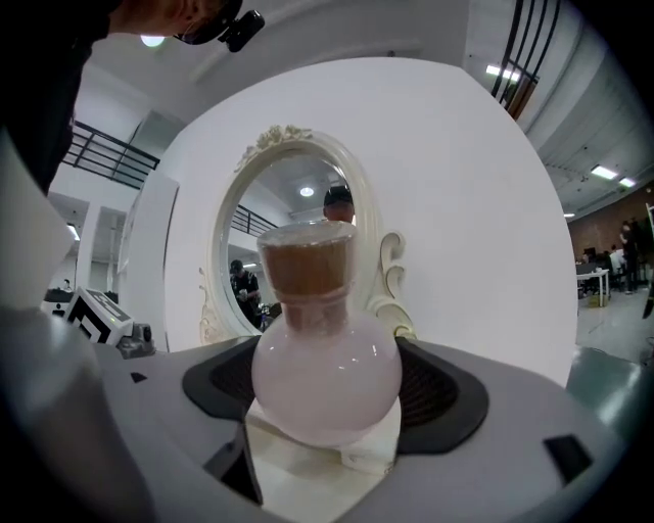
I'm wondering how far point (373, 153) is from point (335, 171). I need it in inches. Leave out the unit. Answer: 4.0
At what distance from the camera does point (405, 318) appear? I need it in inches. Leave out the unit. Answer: 10.0
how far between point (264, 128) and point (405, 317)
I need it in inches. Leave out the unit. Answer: 29.4
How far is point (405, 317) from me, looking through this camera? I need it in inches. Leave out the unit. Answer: 10.0
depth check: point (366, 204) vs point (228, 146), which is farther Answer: point (228, 146)
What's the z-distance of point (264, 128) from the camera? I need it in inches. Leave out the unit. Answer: 17.8
